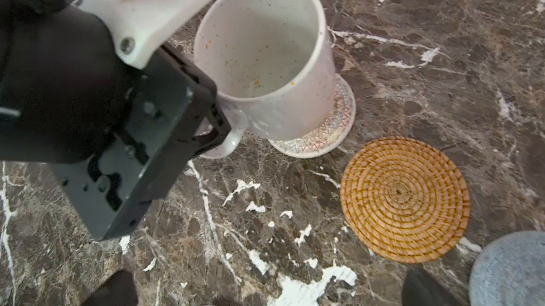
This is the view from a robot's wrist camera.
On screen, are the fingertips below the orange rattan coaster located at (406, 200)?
Yes.

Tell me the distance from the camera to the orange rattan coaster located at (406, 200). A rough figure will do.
The orange rattan coaster located at (406, 200) is at a depth of 11 inches.

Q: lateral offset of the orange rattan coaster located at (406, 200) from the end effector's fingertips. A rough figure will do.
The side offset from the fingertips to the orange rattan coaster located at (406, 200) works out to 5 inches right.

